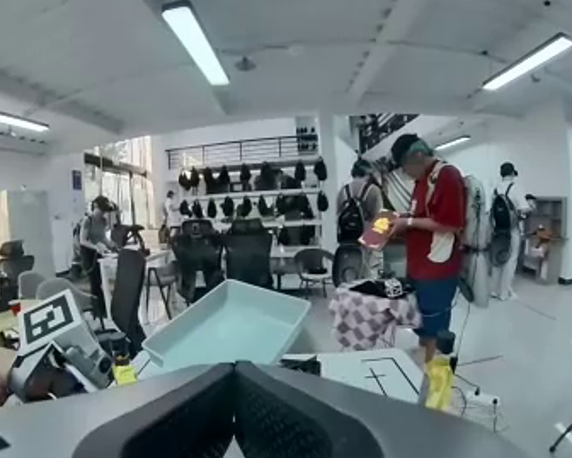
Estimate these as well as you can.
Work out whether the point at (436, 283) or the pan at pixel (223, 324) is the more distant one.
The point at (436, 283)
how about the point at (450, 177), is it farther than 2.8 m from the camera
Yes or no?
No
